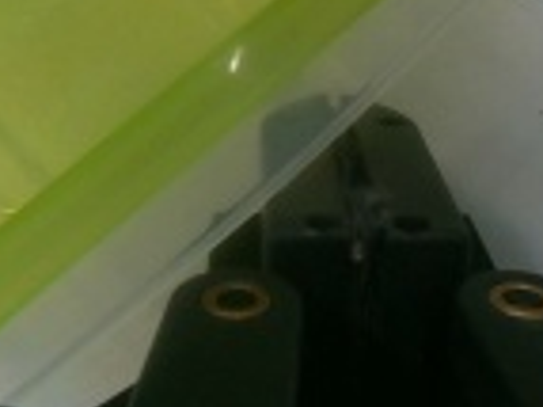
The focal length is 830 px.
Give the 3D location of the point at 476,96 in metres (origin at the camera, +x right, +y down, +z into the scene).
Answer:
(0.032, -0.017, 0.129)

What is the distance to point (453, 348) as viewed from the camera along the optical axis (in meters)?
0.07

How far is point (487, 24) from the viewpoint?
132 mm

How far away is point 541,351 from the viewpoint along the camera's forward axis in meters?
0.07

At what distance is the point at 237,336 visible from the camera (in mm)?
68

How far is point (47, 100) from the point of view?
0.392 feet

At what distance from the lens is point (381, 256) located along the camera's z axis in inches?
3.04

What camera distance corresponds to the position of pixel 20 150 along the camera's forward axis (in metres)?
0.12

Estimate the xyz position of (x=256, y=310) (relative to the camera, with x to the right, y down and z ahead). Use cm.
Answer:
(-0.1, 0.9, 7.1)

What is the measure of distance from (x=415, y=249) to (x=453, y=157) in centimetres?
5.2

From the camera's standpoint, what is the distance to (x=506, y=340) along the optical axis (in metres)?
0.07

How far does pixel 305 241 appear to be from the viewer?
0.08m

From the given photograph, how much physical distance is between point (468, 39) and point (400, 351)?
0.07 m

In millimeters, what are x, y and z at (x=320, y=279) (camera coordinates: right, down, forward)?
(5, 7, 78)
